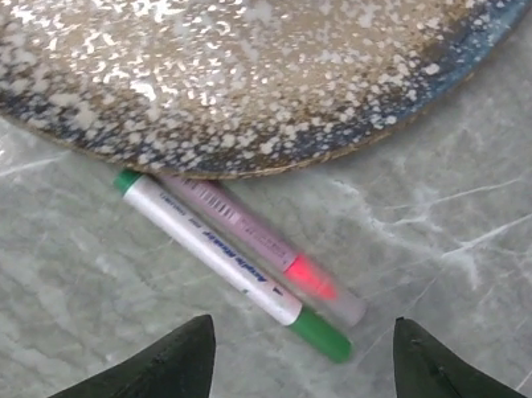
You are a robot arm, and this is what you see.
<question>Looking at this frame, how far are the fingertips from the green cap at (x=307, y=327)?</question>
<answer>Approximately 80 millimetres.</answer>
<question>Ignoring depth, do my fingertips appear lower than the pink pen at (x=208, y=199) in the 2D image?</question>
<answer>Yes.</answer>
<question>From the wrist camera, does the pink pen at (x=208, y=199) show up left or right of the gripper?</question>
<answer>Left.</answer>
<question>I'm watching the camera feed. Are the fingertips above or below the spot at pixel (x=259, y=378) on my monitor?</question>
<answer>Above.</answer>
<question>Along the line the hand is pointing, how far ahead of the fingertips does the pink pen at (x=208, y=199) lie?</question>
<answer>Approximately 71 millimetres.</answer>
